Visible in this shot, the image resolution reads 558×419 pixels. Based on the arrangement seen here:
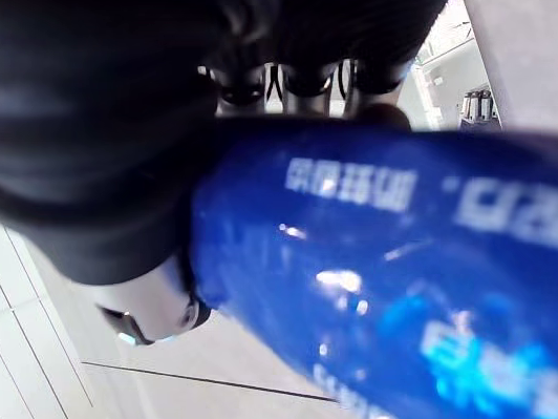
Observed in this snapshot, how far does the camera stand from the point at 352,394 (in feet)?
0.198

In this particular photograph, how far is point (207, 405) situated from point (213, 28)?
844mm

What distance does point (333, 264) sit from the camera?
0.059 meters

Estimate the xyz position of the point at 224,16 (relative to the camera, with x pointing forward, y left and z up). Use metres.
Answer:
(0.056, 0.009, 0.032)

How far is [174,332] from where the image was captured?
0.089 meters

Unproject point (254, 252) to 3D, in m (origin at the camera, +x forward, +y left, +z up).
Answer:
(0.068, 0.005, -0.009)

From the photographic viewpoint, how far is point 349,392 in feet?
0.200

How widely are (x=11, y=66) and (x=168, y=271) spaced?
0.050 meters

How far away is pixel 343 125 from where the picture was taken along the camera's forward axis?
0.065m

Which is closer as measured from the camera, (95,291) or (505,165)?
(505,165)

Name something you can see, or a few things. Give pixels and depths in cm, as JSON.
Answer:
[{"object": "tube", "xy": [409, 296], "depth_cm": 5.3}]

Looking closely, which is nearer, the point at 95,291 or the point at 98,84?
the point at 98,84

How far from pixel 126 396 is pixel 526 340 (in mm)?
1111

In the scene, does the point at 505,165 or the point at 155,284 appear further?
the point at 155,284

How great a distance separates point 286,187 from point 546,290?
43 mm

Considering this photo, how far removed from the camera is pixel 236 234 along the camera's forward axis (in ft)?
0.228

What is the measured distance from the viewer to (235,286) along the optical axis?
0.242ft

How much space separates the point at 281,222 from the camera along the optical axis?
0.064 meters
